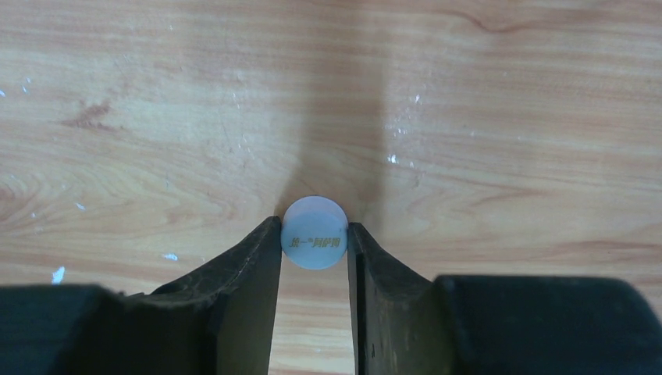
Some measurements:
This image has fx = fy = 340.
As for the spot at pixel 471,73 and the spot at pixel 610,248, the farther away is the spot at pixel 610,248.
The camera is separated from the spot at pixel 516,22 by 11.8 cm.
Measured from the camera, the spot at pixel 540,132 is 13.1 cm away.
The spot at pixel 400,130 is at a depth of 13.4 cm.
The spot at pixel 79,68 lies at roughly 13.1 cm from the camera.
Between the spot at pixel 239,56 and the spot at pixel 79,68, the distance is 6.5 cm.
